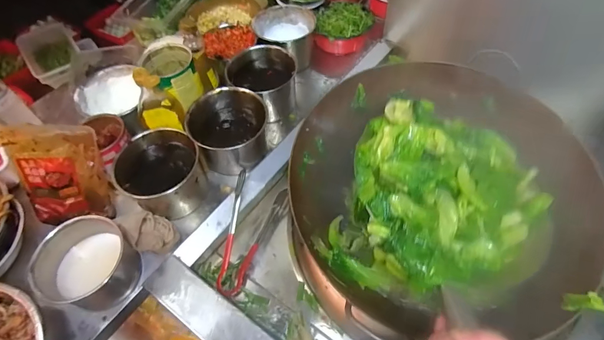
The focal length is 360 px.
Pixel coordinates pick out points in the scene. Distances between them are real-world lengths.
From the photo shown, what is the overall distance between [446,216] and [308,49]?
1.875 feet

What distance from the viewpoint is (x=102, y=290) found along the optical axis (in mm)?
559

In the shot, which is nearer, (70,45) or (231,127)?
(231,127)

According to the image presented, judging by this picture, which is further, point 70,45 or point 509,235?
point 70,45

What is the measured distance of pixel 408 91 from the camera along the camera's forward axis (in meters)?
0.689

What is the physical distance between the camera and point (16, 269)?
2.126 feet

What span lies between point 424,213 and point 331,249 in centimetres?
15.3

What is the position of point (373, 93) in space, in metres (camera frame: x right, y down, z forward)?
(0.138, -0.148, 0.684)

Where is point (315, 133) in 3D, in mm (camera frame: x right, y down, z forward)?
(24, -66, 635)

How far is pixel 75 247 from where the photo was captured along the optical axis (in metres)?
0.602

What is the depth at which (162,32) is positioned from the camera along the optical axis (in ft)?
3.058

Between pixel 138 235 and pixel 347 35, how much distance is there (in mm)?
651

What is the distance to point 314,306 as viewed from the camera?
2.031 ft

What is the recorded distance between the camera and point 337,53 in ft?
2.978

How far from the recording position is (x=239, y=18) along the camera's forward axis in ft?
3.306

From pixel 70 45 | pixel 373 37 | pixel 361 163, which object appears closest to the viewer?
pixel 361 163

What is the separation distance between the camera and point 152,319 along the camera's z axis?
1.064 metres

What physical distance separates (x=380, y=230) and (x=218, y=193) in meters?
0.392

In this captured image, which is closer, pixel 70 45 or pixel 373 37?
pixel 373 37

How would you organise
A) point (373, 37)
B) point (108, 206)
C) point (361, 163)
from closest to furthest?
point (361, 163)
point (108, 206)
point (373, 37)

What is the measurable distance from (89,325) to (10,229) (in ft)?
0.675

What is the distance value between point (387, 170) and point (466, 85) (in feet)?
1.052

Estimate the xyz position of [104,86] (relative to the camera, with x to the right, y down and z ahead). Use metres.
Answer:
(-0.429, -0.182, 0.772)
